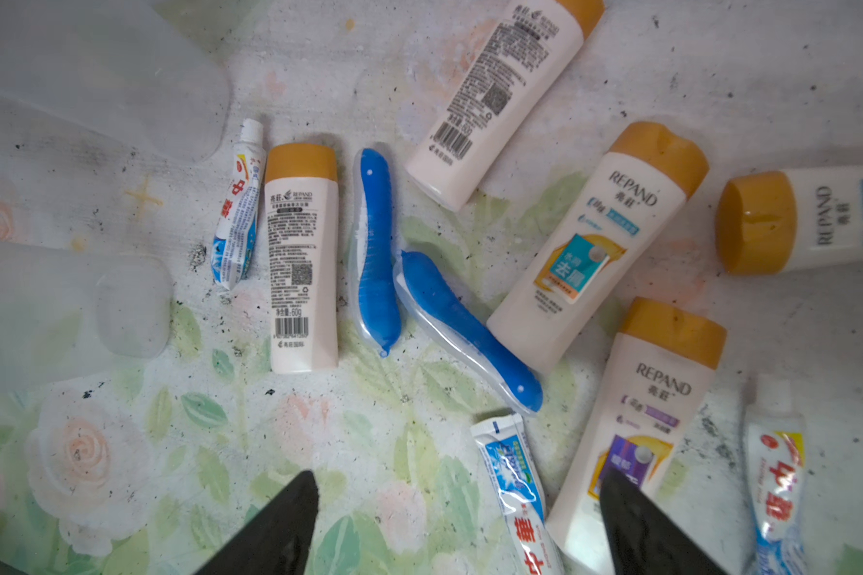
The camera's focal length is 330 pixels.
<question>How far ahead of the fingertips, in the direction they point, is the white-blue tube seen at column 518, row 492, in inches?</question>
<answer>1.9</answer>
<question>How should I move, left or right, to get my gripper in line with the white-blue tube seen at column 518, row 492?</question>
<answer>right</answer>
